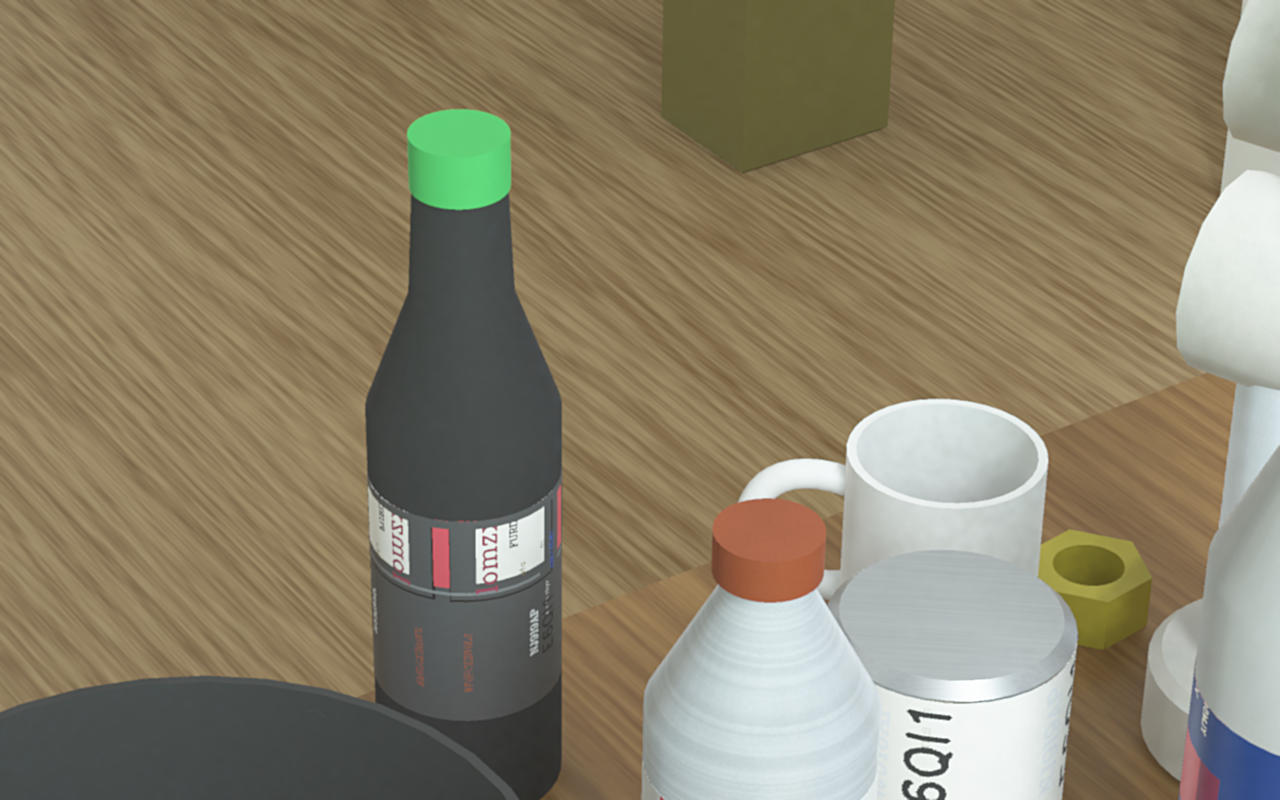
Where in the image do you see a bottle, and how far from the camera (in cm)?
(467,473), 103.6 cm

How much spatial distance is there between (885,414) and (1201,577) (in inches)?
5.50

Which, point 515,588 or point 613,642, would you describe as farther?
point 613,642

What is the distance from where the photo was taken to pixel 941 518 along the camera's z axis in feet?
3.697

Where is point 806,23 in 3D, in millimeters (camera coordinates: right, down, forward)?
(130, -294, 2711)

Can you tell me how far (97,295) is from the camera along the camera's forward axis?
2578mm

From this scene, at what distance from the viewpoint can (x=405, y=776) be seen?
0.970 m

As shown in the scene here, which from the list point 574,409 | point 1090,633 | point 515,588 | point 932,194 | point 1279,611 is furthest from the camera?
point 932,194

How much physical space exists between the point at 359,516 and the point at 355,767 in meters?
1.360

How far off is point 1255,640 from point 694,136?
1925 mm

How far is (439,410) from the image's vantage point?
1.030 metres

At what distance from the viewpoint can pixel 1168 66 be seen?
292.1cm

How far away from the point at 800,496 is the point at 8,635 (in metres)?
0.539

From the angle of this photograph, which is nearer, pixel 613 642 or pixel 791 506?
pixel 791 506

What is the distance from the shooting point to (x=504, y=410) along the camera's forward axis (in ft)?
3.390

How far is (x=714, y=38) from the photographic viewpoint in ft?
8.925

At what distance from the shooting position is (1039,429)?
243.7cm

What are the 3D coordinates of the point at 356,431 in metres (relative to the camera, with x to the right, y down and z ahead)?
(-0.198, 0.022, 2.424)
